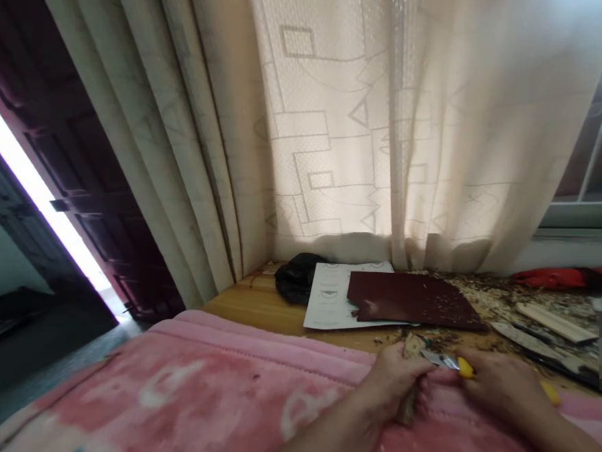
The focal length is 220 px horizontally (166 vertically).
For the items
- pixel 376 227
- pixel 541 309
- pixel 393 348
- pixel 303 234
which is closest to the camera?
pixel 393 348

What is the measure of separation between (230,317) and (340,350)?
0.867 ft

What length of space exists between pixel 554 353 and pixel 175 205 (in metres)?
0.873

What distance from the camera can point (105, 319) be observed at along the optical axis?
1658mm

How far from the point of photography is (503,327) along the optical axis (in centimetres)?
35.6

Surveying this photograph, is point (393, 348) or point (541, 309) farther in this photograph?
point (541, 309)

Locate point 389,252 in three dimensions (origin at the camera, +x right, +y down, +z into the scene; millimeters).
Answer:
(260, 104, 606)

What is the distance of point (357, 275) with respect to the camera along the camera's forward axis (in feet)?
1.996

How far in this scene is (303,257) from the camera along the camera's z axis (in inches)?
28.39

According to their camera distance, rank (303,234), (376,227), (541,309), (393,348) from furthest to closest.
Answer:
(303,234), (376,227), (541,309), (393,348)

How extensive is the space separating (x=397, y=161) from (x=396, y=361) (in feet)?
1.468

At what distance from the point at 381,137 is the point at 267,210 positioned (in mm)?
431

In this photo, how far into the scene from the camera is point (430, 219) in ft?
1.675

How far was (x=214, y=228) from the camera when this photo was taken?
1.913 ft

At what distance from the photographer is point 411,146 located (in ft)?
1.369

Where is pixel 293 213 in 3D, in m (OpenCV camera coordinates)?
(-0.019, -0.049, 0.628)

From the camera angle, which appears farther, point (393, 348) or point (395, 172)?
point (395, 172)

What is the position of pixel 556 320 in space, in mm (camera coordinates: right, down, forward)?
(461, 229, 334)

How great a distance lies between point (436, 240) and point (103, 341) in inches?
81.06

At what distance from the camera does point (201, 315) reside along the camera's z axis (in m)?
0.532

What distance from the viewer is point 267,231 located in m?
0.755

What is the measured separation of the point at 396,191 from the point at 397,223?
11.4cm

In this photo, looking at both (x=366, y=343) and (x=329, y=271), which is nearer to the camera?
(x=366, y=343)
